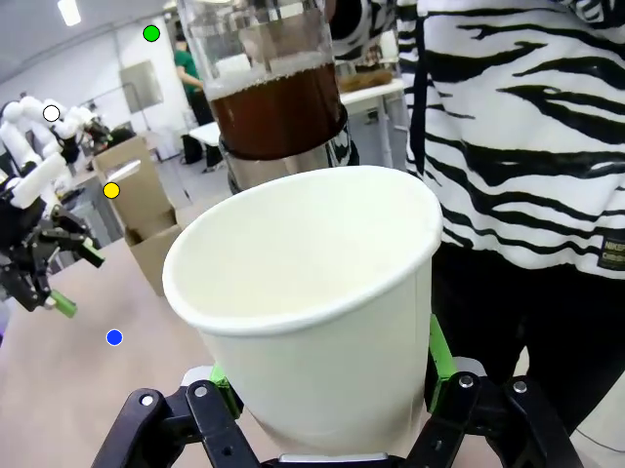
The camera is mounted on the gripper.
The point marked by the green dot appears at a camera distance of 495 centimetres.
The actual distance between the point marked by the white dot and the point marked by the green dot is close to 443 centimetres.
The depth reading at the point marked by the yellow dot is 48 centimetres.
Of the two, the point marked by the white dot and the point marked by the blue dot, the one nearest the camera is the point marked by the blue dot.
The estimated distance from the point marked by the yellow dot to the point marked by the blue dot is 22 centimetres.
